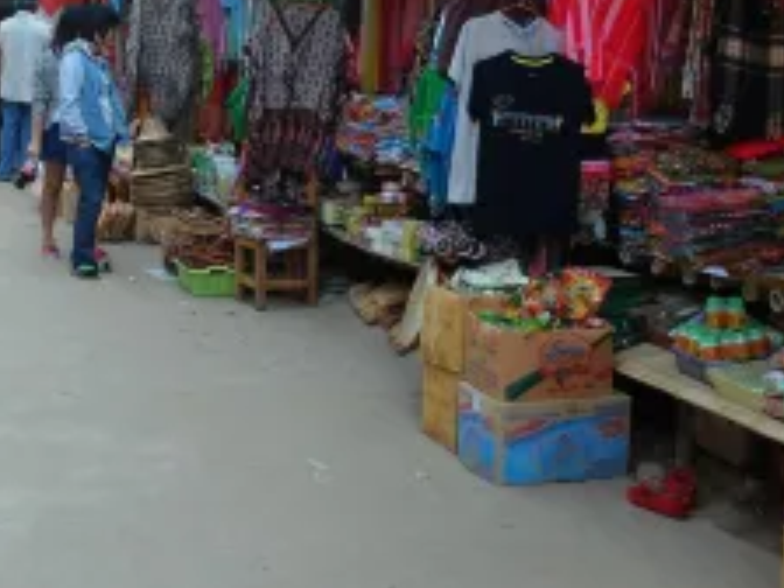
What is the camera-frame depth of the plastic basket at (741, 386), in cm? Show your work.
Edges: (707, 382), (767, 382)
Physical span parallel to the image plane ≈ 23.8 cm
Apparent span = 767 - 707 = 60 px
Focal length ≈ 1380 px
Depth = focal length · physical span / apparent span = 1380 · 23.8 / 60 = 547.4 cm
